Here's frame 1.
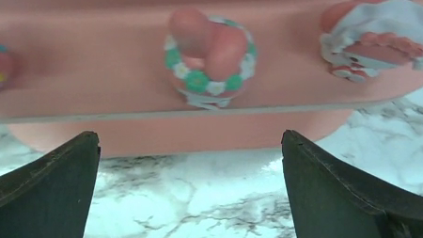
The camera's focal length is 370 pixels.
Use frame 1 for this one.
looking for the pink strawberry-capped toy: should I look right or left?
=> right
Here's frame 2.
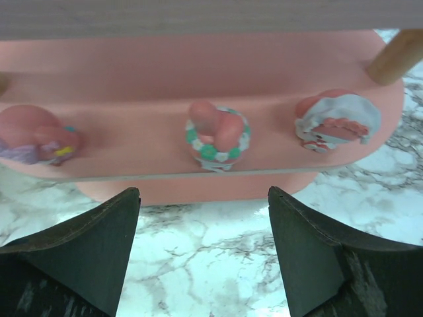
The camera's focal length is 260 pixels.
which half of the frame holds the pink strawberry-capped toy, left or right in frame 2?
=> right
